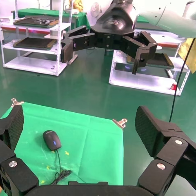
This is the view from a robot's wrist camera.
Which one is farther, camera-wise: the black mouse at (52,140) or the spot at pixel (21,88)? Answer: Farther: the spot at pixel (21,88)
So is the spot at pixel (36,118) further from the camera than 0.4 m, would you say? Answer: Yes.
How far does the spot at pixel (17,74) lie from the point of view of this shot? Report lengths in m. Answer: Around 2.303 m.
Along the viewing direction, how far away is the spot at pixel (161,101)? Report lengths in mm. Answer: Close to 2161 mm.
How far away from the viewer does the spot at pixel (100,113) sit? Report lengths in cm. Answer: Estimated at 182.9 cm.
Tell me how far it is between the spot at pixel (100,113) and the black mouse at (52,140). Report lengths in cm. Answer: Approximately 116.9 cm.
